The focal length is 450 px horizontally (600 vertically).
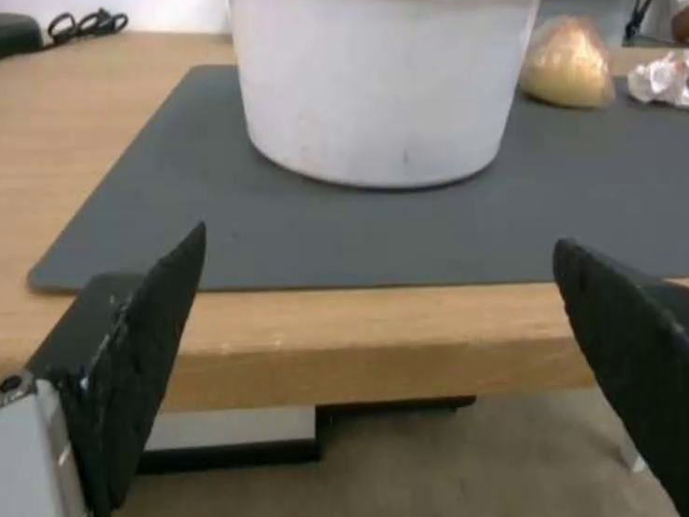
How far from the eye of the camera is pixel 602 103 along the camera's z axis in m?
0.442

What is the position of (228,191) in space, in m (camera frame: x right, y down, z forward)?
(-0.072, -0.031, 0.276)

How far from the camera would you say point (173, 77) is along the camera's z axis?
0.490 meters

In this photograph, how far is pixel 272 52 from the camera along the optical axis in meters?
0.253

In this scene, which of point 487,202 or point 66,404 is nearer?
point 66,404

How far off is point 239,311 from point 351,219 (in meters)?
0.082

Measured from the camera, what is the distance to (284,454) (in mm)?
1095

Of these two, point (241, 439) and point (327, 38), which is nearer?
point (327, 38)

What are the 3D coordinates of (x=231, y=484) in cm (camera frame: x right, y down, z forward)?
(-26.5, 39.7, 105.5)

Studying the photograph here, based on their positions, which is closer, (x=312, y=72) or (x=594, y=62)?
(x=312, y=72)

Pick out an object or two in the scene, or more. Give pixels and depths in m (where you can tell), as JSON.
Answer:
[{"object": "crumpled white tissue", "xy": [670, 85], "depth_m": 0.450}, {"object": "small knotted clear bag", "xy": [569, 62]}]

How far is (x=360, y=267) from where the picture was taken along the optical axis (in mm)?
224

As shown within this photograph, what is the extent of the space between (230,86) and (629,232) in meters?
0.365

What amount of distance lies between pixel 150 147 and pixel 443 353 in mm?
242

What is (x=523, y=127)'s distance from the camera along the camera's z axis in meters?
0.390

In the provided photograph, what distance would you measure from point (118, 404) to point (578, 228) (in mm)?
251

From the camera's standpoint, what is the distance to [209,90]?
0.444 metres

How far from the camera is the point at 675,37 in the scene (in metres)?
1.833
